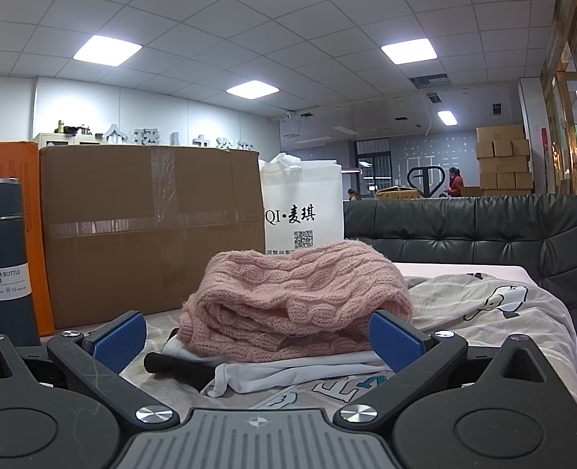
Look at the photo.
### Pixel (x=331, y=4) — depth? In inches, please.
It's about 102.3 inches away.

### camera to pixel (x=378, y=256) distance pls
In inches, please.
14.0 inches or so.

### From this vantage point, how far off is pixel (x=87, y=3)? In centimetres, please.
The depth is 201.2 centimetres.

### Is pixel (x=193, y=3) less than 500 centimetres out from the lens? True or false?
True

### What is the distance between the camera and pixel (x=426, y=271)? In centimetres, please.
Approximately 76.4 centimetres.

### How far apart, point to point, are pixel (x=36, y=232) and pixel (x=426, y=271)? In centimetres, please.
About 77.4 centimetres, straight-line.

